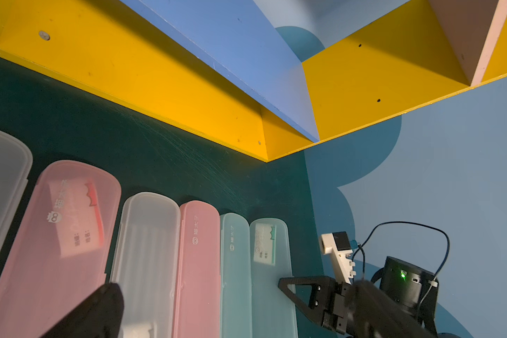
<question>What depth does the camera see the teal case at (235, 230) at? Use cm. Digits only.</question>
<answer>40.1</answer>
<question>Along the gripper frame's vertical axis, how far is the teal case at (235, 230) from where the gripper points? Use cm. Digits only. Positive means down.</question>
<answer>20.5</answer>
